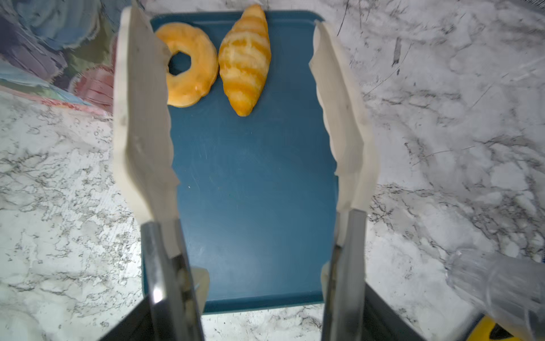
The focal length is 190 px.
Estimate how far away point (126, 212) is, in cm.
25.9
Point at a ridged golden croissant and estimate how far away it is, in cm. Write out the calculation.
Position in the image: (245, 49)
Opposite edges: (240, 18), (250, 112)
Apparent span = √((250 − 240)² + (112 − 18)²) = 95 px
Actual span ≈ 11.5 cm
Distance from the camera = focal length × actual span / apparent span = 190 × 11.5 / 95 = 23.0 cm
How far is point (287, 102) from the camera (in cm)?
27.2
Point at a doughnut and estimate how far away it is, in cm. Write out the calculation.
Position in the image: (184, 38)
Opposite edges: (182, 23), (196, 102)
Apparent span = √((196 − 182)² + (102 − 23)²) = 80 px
Actual span ≈ 10.0 cm
Distance from the camera = focal length × actual span / apparent span = 190 × 10.0 / 80 = 23.8 cm
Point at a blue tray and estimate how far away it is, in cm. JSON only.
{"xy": [254, 166], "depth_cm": 26.3}
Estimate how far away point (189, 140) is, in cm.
26.3
